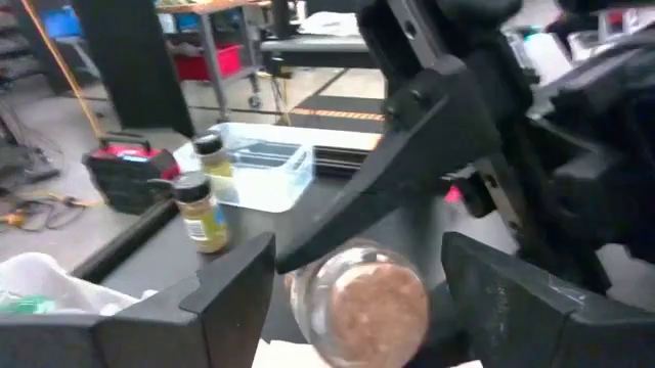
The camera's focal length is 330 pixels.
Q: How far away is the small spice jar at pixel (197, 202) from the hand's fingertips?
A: approximately 33.4 centimeters
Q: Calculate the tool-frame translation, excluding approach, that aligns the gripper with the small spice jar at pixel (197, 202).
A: 17.1 centimeters to the left; 9.8 centimeters down
